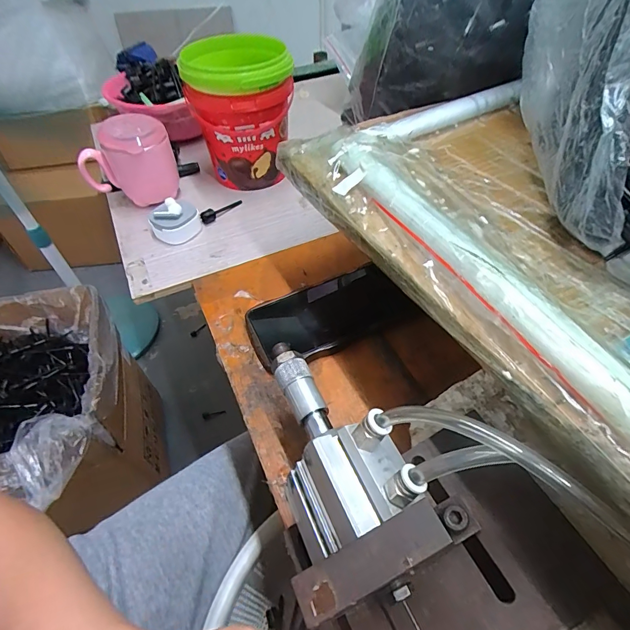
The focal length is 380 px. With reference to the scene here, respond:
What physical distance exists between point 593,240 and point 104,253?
1543 millimetres

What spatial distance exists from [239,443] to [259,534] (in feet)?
0.351

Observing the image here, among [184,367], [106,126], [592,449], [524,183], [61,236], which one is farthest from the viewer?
[61,236]

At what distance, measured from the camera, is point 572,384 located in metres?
0.162

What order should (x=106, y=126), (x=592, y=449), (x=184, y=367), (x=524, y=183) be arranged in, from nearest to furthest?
(x=592, y=449), (x=524, y=183), (x=106, y=126), (x=184, y=367)

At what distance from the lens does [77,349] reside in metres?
0.823

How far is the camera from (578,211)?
210 mm

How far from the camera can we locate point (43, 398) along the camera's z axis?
75.1cm

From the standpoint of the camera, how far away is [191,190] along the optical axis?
0.540 m

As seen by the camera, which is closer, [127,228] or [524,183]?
[524,183]

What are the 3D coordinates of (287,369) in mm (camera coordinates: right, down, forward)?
(-19, 37, 260)

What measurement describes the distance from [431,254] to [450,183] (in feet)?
0.296

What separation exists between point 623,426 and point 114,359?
2.417ft

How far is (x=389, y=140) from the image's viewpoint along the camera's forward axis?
0.306m

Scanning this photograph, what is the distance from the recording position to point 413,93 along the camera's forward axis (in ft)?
1.290

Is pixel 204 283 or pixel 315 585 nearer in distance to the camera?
pixel 315 585

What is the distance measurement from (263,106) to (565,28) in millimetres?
306

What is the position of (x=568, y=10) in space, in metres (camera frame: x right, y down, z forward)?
(0.166, -0.199, 0.250)

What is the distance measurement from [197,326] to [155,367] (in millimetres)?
184

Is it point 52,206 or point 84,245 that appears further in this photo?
point 84,245

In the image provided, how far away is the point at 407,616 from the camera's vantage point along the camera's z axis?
20.5 centimetres

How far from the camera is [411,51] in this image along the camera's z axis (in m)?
0.360

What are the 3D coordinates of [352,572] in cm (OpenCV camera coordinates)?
(1.6, 11.0, 16.3)
